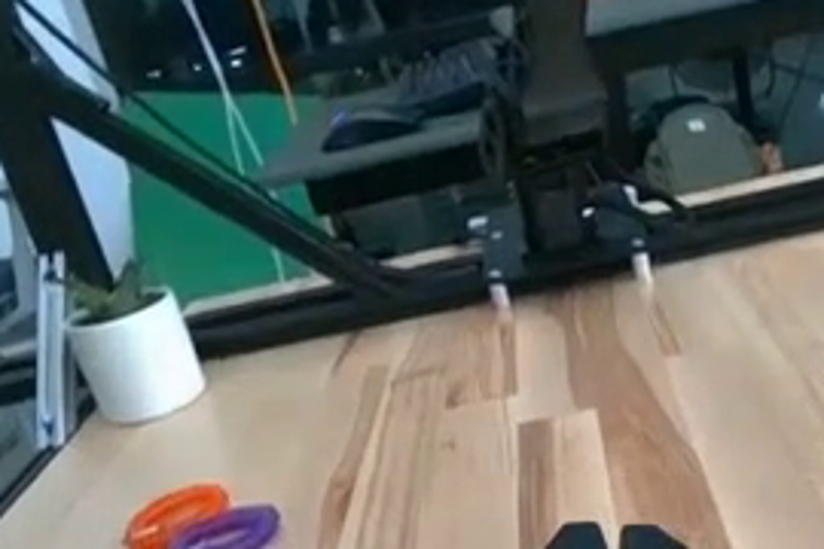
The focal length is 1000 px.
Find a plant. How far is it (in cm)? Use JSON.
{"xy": [117, 300], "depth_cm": 67.1}
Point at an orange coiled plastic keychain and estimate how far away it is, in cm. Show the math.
Position in the image: (178, 510)
Edge pixels: (130, 546), (218, 486)
Size in pixels = √((218 - 130)² + (546 - 486)²) = 107 px
Actual size ≈ 5.5 cm
Depth = focal length · actual size / size in pixels = 1000 · 5.5 / 107 = 51.4 cm
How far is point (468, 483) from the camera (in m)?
0.497
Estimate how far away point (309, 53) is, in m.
3.386
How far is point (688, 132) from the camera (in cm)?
302.8
